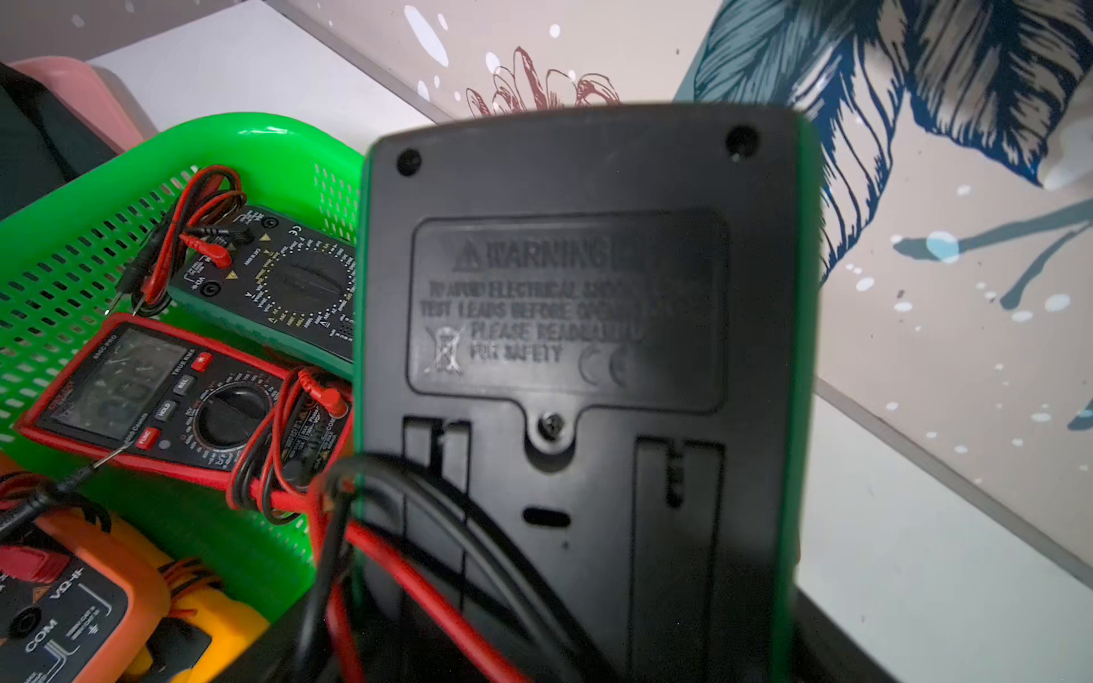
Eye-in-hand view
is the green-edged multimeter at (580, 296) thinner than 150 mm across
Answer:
yes
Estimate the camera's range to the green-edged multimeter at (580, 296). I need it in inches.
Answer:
2.5 in
